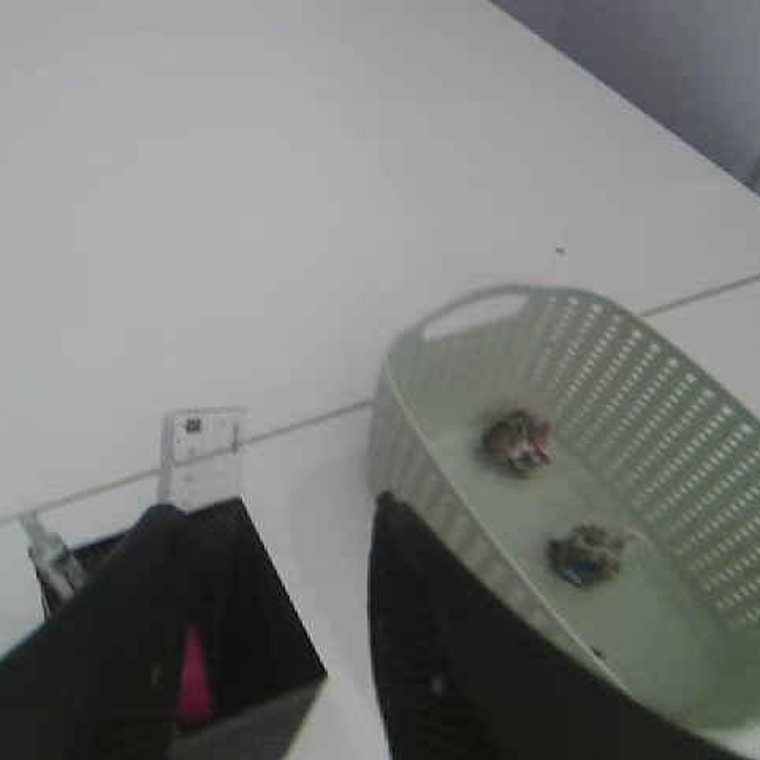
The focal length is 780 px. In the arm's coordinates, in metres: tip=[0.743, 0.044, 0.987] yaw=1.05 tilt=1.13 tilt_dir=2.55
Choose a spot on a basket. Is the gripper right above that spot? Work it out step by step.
Basket: at (645, 364)
Going straight down, the gripper lands: below the picture
Error right in the picture ≈ 0.214 m
Error up in the picture ≈ 0.214 m
Picture right, in the arm's axes = (cos(yaw), sin(yaw)) = (cos(1.05), sin(1.05)) = (0.498, 0.867)
Picture up, in the arm's axes = (-sin(yaw), cos(yaw)) = (-0.867, 0.498)
Move = error right × picture right + error up × picture up = 0.214 × (0.498, 0.867) + 0.214 × (-0.867, 0.498) = (-0.079, 0.292) m
Goal = tip + move = (0.743, 0.044) + (-0.079, 0.292) = (0.664, 0.336) m
Length of the move = √((-0.079)² + 0.292²) = 0.302 m
Lined up (within 0.02 m)? 0.302 ≥ 0.02, so no
